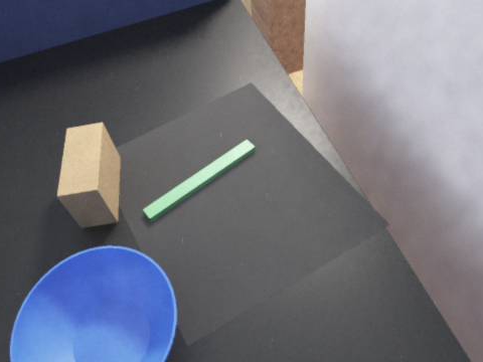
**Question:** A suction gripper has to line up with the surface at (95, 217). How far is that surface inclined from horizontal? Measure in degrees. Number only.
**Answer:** 90

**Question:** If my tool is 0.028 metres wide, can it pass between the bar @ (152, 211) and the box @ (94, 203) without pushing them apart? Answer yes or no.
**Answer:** yes

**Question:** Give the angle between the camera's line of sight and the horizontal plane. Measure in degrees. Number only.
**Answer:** 54

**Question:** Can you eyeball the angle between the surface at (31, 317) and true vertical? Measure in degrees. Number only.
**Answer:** 25

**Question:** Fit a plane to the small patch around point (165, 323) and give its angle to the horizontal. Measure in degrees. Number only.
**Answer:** 51

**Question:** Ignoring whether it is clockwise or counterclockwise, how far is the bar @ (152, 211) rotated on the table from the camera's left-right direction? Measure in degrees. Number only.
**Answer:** 39

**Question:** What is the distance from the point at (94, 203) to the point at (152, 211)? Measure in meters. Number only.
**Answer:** 0.111

